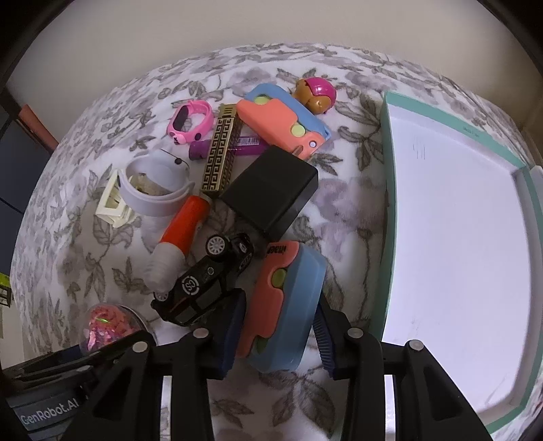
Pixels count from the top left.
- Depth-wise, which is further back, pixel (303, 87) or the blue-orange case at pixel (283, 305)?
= pixel (303, 87)
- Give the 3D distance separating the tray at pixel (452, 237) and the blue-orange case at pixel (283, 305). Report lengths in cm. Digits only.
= 14.1
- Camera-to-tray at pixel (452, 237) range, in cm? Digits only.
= 11.9
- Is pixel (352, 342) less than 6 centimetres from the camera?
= No
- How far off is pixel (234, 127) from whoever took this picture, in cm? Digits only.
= 14.6
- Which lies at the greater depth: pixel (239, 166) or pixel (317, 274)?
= pixel (239, 166)
